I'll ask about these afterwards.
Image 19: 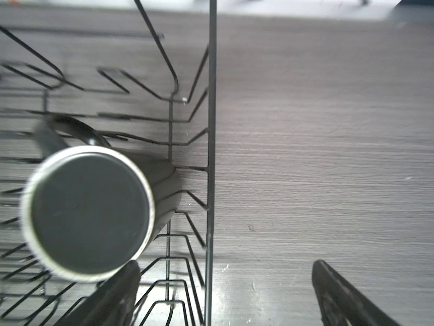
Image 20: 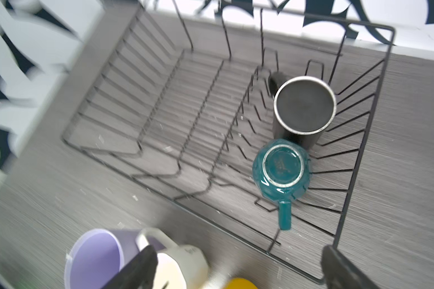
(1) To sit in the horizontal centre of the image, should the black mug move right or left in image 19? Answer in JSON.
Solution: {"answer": "right"}
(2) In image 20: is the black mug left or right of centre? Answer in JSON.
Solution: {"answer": "right"}
